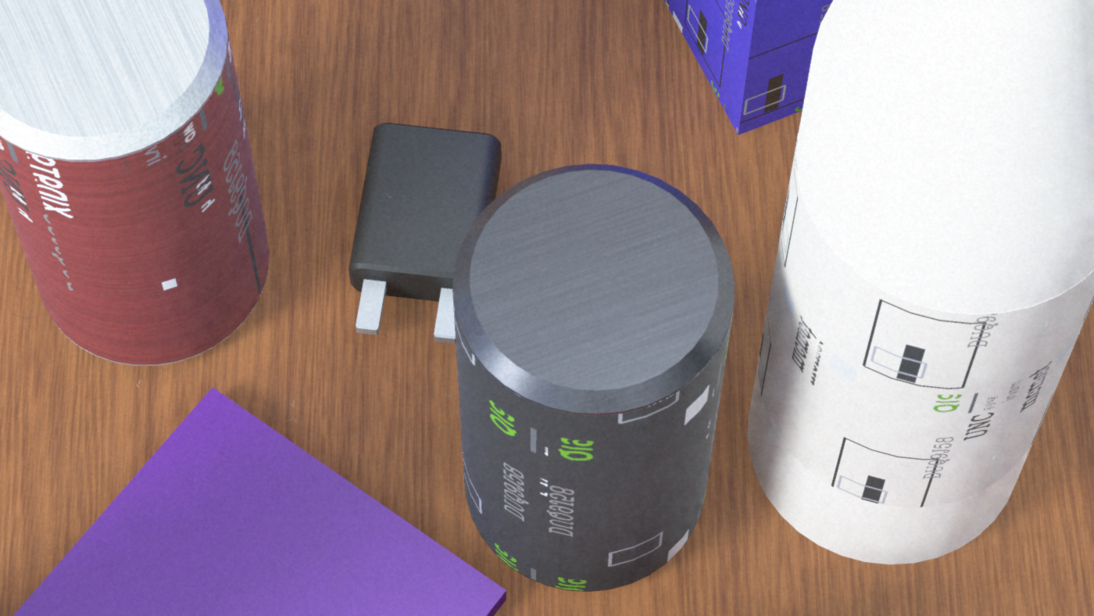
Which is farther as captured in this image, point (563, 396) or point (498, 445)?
point (498, 445)

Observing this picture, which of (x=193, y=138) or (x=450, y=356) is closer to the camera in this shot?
(x=193, y=138)

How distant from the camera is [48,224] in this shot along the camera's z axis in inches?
25.88

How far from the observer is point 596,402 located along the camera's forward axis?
59.1 centimetres

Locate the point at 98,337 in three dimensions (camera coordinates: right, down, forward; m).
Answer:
(-0.123, 0.008, 0.711)

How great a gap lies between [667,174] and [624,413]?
0.18 meters

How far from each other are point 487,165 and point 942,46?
0.24 m

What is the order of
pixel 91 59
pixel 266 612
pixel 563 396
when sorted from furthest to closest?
pixel 266 612 → pixel 91 59 → pixel 563 396

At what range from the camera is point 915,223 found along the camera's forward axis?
1.773 ft

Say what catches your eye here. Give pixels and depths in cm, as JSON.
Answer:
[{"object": "plug", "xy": [419, 216], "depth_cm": 73.0}]

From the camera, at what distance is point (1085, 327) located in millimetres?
734

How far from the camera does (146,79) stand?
0.63m

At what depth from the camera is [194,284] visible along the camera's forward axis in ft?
2.27

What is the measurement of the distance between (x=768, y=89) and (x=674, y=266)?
0.15 meters

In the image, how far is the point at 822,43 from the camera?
1.813 ft

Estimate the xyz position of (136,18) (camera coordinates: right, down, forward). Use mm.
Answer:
(-101, -71, 635)

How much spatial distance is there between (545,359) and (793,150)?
0.19 metres

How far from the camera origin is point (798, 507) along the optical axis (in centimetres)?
69.4
